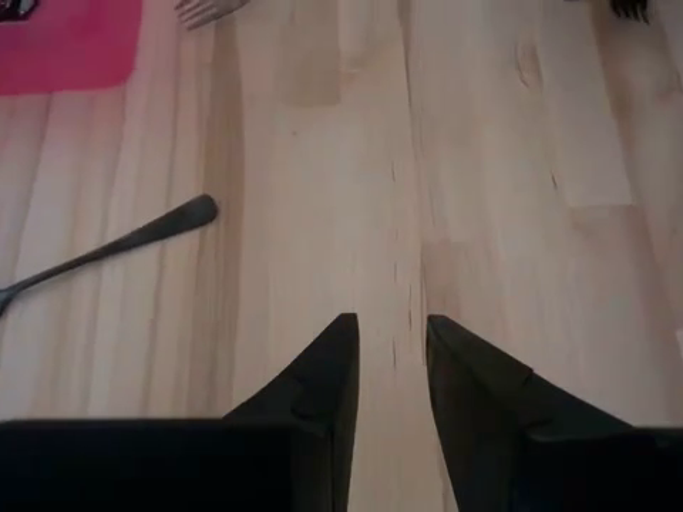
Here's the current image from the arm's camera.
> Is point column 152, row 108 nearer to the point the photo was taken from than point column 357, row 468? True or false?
false
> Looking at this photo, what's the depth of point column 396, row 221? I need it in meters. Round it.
0.28 meters
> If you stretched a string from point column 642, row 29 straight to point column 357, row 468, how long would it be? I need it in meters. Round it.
0.35 meters
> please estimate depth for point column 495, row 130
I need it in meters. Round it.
0.30 meters
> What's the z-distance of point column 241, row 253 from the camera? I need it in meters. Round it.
0.29 meters
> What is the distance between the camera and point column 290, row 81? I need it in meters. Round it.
0.32 meters
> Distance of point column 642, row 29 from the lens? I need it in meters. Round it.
0.31 meters
